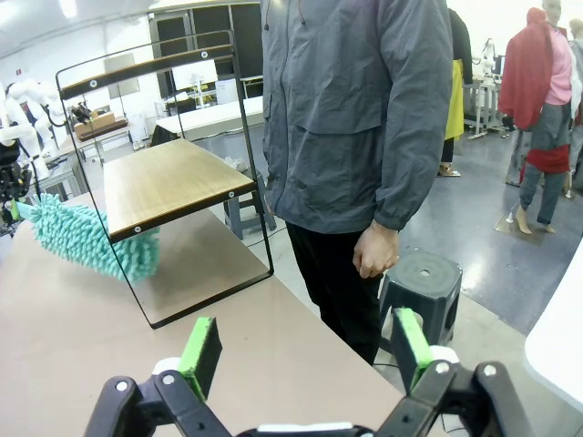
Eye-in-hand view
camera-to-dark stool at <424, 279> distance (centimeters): 109.3
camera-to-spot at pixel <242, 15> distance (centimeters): 656.2
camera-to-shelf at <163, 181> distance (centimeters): 52.0
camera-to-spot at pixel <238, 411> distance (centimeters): 32.0
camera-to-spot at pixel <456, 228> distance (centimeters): 200.9
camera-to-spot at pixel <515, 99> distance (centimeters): 150.1
